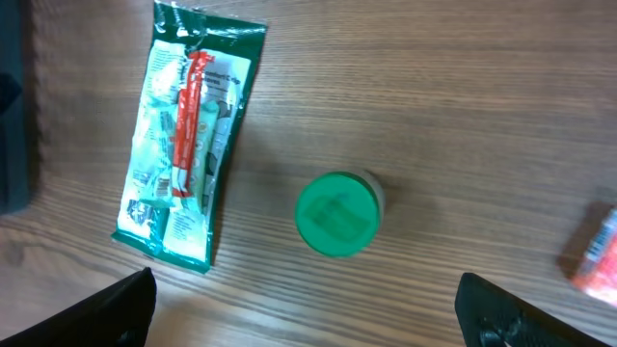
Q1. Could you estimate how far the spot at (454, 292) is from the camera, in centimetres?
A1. Looks like 29.8 cm.

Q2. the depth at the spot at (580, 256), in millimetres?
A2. The camera is 265 mm from the spot at (580, 256).

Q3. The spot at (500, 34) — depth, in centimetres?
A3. Looks like 27.0 cm.

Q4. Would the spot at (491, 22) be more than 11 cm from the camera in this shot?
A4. Yes

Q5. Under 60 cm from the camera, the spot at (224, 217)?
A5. Yes

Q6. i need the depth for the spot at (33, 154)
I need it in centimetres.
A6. 45.8 cm.

